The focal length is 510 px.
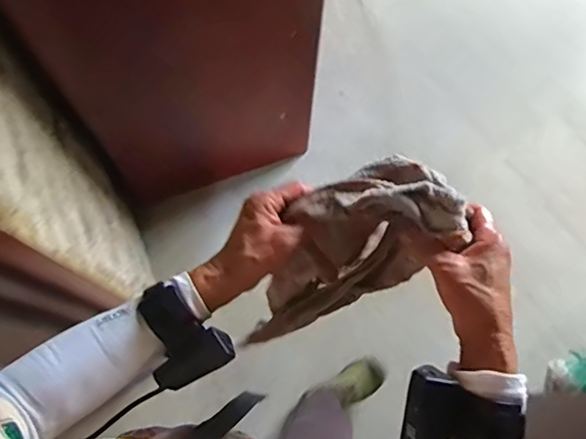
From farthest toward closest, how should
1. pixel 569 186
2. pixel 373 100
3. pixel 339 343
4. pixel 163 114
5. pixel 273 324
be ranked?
pixel 373 100, pixel 569 186, pixel 339 343, pixel 163 114, pixel 273 324

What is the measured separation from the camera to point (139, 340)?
45.1 cm

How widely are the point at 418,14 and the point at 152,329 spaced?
1679 mm

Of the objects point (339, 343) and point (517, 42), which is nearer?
point (339, 343)

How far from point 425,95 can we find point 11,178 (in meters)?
1.421

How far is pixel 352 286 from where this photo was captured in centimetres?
54.4

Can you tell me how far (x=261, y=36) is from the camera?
40.45 inches

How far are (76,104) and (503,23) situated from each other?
1.454m

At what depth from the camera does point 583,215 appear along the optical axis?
150.6 cm

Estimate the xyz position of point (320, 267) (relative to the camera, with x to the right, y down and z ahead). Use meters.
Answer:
(0.028, 0.049, 0.527)

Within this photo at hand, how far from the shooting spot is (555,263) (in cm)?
147.7

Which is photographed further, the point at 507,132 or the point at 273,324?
the point at 507,132

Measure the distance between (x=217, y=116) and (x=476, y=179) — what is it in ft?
2.876

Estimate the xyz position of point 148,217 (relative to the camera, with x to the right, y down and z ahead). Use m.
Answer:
(-0.400, -0.005, 1.413)

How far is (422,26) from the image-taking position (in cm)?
180.1

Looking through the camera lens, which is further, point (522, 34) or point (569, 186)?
point (522, 34)

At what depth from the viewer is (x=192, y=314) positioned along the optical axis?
0.461 metres

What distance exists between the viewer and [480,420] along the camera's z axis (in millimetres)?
393

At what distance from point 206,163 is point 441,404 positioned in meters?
1.070

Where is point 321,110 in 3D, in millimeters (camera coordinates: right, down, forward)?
(93, -362, 1692)

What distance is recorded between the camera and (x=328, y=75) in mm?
1682

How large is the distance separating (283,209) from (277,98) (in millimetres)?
801

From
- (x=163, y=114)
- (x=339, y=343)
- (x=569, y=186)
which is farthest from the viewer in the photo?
(x=569, y=186)
